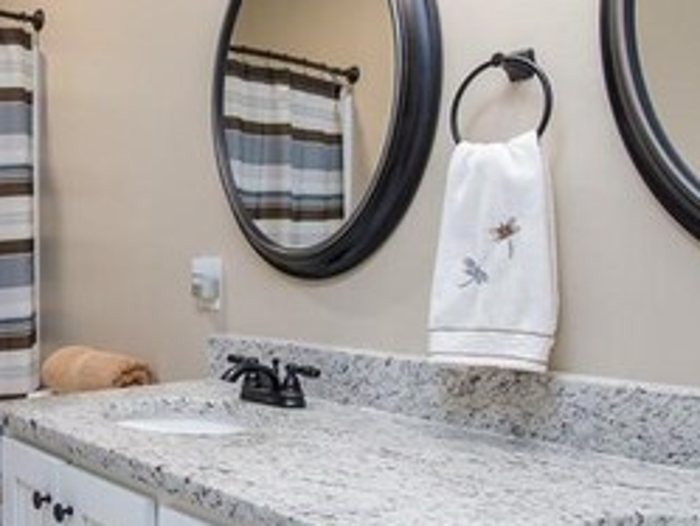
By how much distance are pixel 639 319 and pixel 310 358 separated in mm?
628

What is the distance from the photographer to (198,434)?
4.34 feet

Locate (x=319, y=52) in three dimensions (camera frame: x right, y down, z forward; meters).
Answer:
(-0.08, -0.43, 1.67)

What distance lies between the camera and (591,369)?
1.32 metres

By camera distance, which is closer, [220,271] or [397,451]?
[397,451]

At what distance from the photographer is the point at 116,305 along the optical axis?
2.17 m

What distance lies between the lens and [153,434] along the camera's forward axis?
4.09ft

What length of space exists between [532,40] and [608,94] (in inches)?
6.5

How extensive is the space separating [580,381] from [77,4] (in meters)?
1.78

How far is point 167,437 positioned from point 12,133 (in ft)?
4.72

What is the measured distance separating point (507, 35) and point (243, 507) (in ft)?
2.94

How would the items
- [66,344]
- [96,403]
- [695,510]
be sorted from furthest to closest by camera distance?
[66,344] > [96,403] > [695,510]

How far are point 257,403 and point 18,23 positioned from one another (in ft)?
5.47

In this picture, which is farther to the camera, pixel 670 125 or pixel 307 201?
pixel 307 201

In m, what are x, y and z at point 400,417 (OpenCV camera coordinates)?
(0.07, 0.28, 1.50)

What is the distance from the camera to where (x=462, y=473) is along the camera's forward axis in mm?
1117

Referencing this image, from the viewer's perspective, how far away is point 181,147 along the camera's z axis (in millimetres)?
1971

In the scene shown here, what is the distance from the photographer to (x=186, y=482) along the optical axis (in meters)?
1.01

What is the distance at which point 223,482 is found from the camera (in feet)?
3.29

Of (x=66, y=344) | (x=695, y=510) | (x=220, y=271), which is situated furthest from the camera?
(x=66, y=344)

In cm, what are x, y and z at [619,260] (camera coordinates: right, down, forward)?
(37, 0, 130)

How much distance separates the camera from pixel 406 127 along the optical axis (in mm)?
1501

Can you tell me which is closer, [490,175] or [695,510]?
[695,510]
